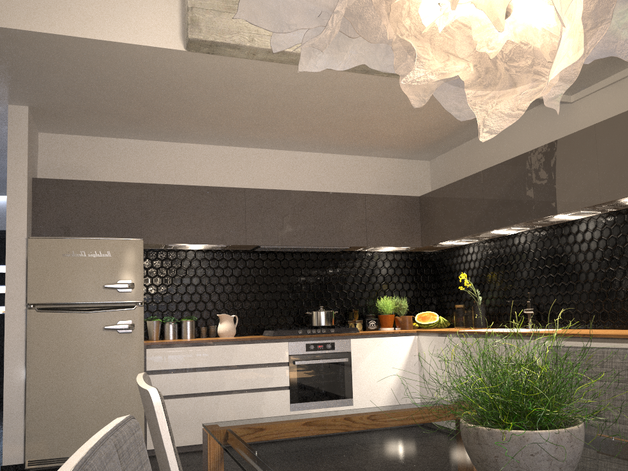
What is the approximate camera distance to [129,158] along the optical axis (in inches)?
207

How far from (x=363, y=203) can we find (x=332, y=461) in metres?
4.43

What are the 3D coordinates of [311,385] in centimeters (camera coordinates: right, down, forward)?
(-2, 130, 488)

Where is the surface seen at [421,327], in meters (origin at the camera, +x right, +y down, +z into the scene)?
(1.08, 0.92, 5.63)

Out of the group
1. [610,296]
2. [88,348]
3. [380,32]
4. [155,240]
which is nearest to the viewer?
[380,32]

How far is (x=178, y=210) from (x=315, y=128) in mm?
1410

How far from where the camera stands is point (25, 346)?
417 cm

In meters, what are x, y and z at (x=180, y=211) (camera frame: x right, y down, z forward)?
(-1.16, -0.21, 4.98)

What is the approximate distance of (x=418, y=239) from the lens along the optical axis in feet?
18.9

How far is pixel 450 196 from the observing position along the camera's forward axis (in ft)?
17.4

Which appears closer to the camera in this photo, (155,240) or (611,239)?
(611,239)

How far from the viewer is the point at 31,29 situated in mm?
3325

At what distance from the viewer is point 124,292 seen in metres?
4.39

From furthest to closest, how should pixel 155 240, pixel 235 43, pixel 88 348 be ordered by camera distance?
1. pixel 155 240
2. pixel 88 348
3. pixel 235 43

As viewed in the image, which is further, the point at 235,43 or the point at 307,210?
the point at 307,210

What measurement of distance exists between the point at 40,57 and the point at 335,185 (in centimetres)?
304

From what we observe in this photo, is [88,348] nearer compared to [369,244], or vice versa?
[88,348]

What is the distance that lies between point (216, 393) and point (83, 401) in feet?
3.34

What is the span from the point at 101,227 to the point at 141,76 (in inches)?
55.6

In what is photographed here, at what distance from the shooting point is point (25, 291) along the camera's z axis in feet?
13.9

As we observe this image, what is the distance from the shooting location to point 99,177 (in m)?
5.13

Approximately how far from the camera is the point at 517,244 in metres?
4.90

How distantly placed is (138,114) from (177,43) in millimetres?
1227
